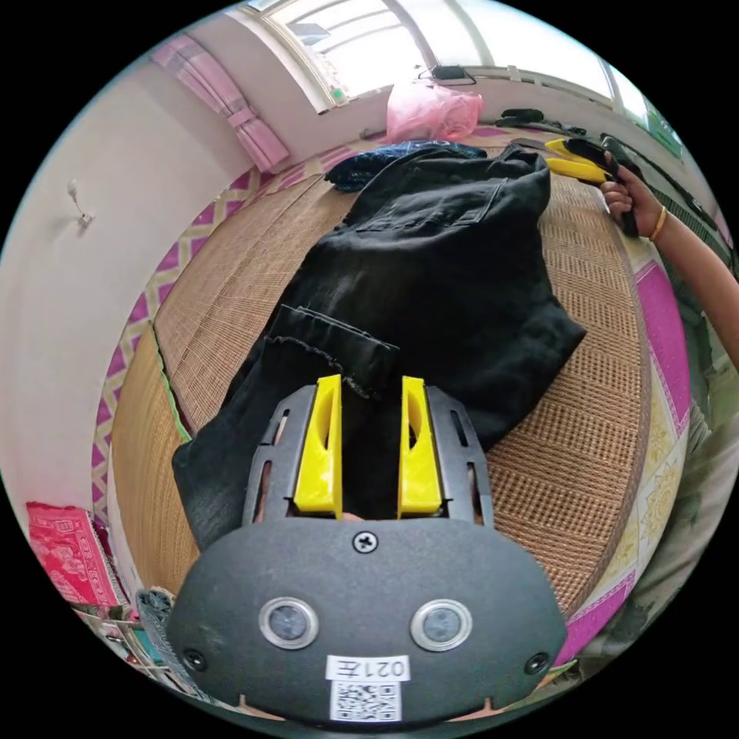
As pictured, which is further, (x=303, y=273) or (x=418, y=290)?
(x=303, y=273)

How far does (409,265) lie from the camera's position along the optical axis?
8.30 inches

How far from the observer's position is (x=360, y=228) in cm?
29.7

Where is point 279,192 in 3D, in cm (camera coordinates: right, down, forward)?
(-47.2, -93.3, 81.3)

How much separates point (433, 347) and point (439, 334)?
1.4 cm

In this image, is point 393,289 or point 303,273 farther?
point 303,273

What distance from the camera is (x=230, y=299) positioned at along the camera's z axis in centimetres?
46.3

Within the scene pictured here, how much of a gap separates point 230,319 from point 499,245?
511 mm

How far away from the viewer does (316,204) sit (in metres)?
0.505

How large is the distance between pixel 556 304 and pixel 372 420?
0.714ft

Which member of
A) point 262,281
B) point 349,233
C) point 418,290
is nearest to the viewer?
point 418,290

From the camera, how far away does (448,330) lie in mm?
191

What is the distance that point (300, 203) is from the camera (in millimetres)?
566

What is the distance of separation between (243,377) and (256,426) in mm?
103

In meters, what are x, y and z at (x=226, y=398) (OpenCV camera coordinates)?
(-0.233, 0.038, 0.302)

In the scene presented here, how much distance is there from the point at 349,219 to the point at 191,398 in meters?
0.480

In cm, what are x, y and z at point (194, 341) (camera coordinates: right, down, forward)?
(-48.8, -9.2, 47.4)

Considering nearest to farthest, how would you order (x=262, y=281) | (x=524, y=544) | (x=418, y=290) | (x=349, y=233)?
1. (x=524, y=544)
2. (x=418, y=290)
3. (x=349, y=233)
4. (x=262, y=281)

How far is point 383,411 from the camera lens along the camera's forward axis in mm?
198

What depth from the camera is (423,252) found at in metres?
0.204

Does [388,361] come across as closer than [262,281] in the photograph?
Yes

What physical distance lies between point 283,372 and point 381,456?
0.153 meters

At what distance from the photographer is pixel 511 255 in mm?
182
